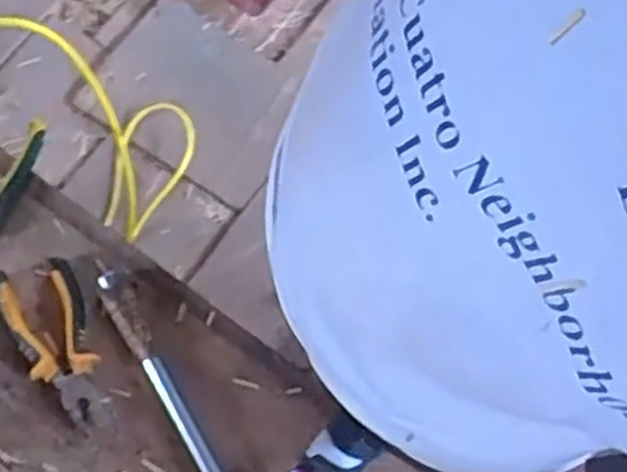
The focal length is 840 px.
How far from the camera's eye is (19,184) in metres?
0.768

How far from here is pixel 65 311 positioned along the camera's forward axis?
731 millimetres

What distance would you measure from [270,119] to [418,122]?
131.2cm

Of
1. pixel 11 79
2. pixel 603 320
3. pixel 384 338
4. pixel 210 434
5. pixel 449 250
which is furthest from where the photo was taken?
pixel 11 79

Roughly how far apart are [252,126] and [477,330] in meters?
1.290

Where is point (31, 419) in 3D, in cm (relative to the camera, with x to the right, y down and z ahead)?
(-24.5, 15.9, 71.6)

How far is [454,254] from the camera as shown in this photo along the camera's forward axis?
13.65 inches

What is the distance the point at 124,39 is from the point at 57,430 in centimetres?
115.2

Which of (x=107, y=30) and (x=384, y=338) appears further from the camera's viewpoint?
(x=107, y=30)

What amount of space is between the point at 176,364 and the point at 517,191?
483 mm

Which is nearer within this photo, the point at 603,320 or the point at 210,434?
the point at 603,320

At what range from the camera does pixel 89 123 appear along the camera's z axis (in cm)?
163.8

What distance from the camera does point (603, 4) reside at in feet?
0.776

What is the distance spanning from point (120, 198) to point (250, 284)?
0.298 m

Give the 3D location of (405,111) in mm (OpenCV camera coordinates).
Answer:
(36, -49, 333)

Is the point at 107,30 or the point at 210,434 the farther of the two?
the point at 107,30

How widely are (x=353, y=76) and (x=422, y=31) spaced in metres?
0.070

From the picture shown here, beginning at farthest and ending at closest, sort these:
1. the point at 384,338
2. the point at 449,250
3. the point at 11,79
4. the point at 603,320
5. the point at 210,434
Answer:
the point at 11,79, the point at 210,434, the point at 384,338, the point at 449,250, the point at 603,320

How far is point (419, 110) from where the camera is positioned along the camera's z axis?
1.059 ft

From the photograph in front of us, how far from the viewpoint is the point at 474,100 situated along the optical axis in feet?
0.965

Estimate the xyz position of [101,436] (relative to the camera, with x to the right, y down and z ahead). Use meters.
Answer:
(-0.181, 0.171, 0.707)

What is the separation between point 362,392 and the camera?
0.535 metres

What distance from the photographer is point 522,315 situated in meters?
0.332
